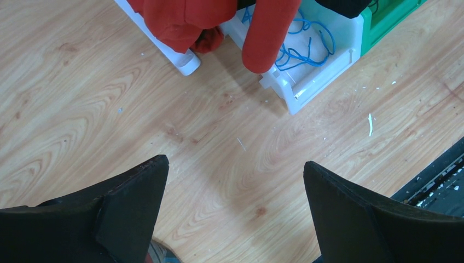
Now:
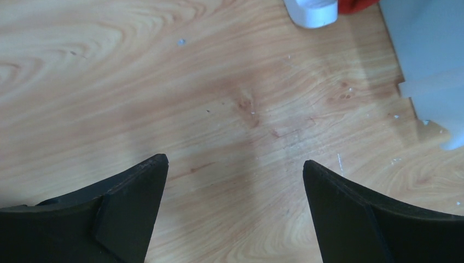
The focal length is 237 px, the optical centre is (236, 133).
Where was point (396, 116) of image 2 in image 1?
[266, 101]
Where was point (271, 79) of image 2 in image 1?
[180, 110]
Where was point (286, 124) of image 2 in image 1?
[199, 132]
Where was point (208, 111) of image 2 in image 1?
[151, 143]
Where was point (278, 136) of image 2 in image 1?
[197, 142]
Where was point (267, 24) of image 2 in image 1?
[165, 78]
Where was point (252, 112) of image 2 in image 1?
[176, 133]
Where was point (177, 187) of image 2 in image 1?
hidden
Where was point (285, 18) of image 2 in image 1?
[174, 69]
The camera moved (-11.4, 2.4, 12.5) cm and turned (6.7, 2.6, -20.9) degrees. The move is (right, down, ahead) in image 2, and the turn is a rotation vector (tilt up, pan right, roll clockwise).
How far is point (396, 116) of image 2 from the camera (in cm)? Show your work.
Match in image 1: (266, 101)
Lens distortion: small
With the camera's turn undone = (266, 101) rotated by (-6.7, -2.6, 20.9) degrees = (260, 139)
Shift in x = 260 - 396 = -136 px
Pixels from centre = 260 - 236 = 24 px
Depth = (focal length * move right - pixels from centre * move ahead) / shift = (237 * (-11.4) - 24 * 12.5) / (-136) = (-2701.8 - 300) / (-136) = -3001.8 / (-136) = 22.1 cm
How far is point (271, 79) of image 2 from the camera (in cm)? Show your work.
Match in image 1: (180, 110)
Lens distortion: small
With the camera's turn undone = (180, 110) rotated by (-6.7, -2.6, 20.9) degrees = (176, 117)
Shift in x = 176 - 271 = -95 px
Pixels from centre = 176 - 236 = -60 px
Depth = (focal length * move right - pixels from centre * move ahead) / shift = (237 * (-11.4) - (-60) * 12.5) / (-95) = (-2701.8 - (-750)) / (-95) = -1951.8 / (-95) = 20.5 cm
